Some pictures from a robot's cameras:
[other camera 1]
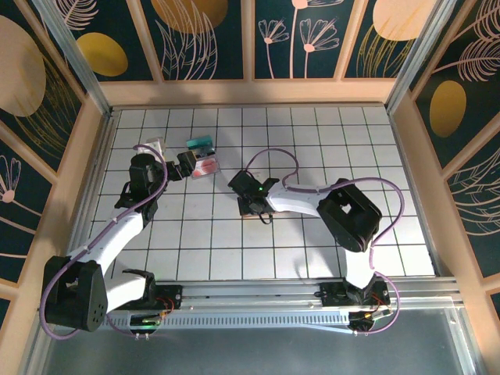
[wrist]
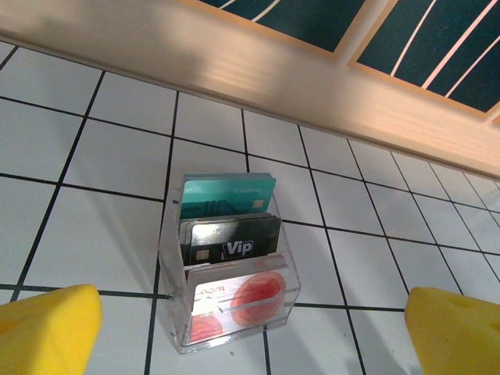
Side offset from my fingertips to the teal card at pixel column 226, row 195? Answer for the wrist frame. Should be 0.022 m left.
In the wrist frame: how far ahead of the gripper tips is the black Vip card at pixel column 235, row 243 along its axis The black Vip card at pixel column 235, row 243: 0.150 m.
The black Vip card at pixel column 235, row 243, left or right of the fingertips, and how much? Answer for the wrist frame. Estimate: 0.014 m left.
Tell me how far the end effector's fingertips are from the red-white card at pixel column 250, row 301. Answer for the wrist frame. I estimate 0.170 m.
